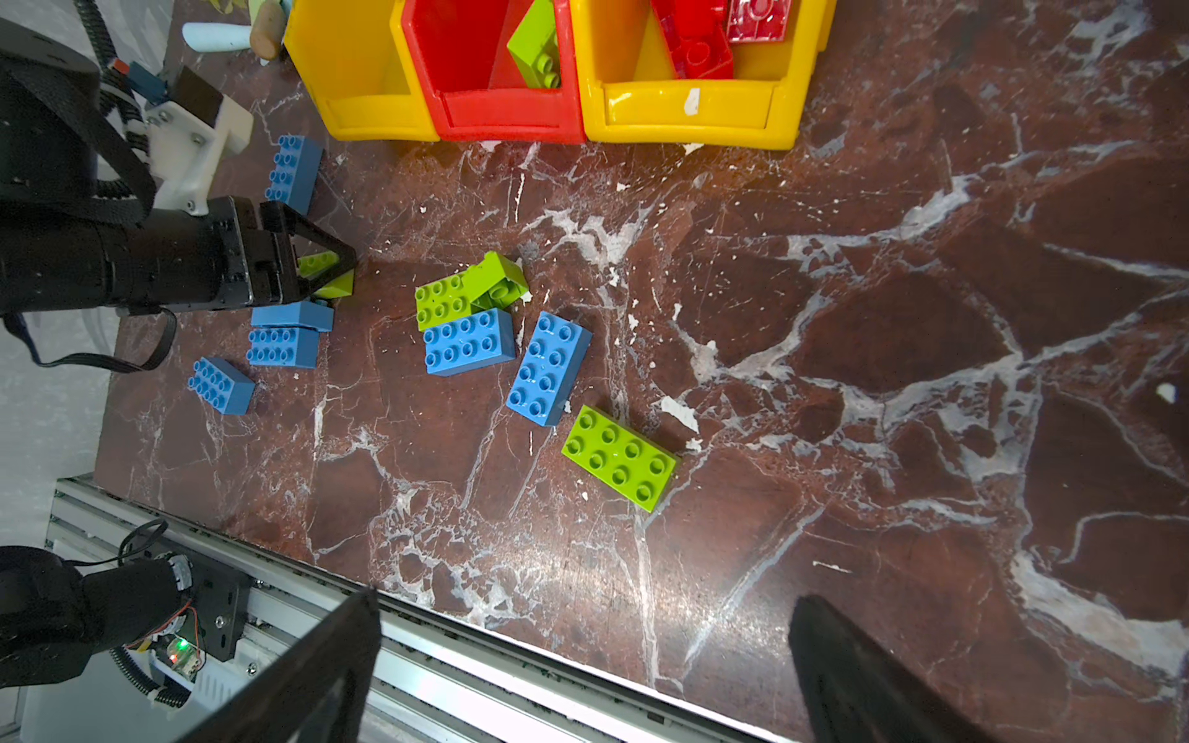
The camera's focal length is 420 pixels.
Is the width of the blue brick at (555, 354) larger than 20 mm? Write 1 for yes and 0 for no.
1
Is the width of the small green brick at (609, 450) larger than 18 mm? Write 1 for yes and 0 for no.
1
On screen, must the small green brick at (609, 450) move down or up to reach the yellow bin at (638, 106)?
up
